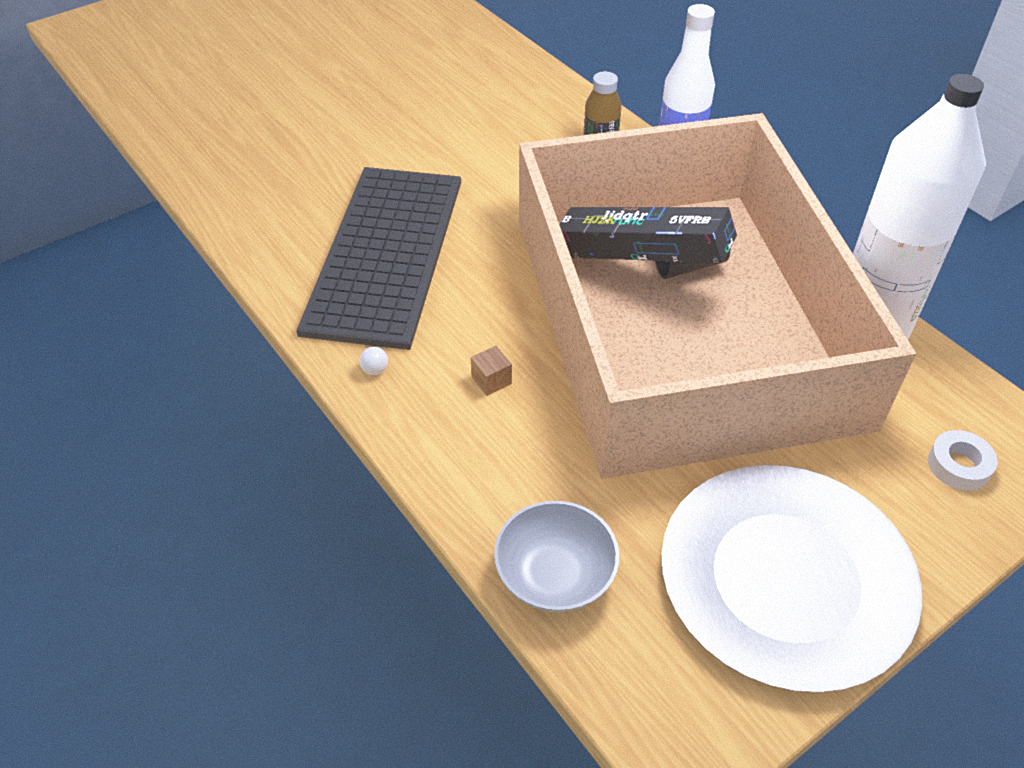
### How far do you reckon the bottle at x=922, y=200 is from the surface at x=362, y=435? Roughly is fine. Write numbers in words.
twenty-four inches

### Looking at this photo, what's the depth of the bottle at x=922, y=200? Roughly is fine. Write numbers in words.
thirty-seven inches

### how far away is the block at x=491, y=370 from the camera in this shot
Roughly is fine. Write numbers in words.
forty-one inches

